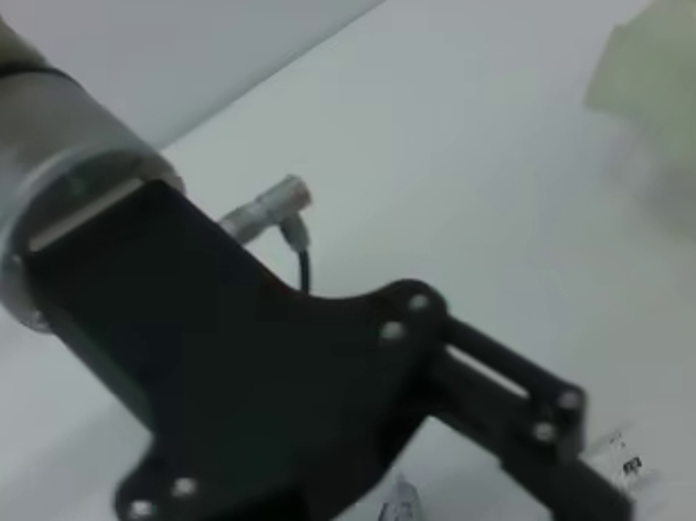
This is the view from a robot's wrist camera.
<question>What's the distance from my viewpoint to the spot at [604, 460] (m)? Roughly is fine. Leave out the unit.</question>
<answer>0.39</answer>
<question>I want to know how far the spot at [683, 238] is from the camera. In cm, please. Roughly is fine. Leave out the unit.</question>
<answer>50</answer>
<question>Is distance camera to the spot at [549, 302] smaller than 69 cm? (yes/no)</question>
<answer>Yes.</answer>
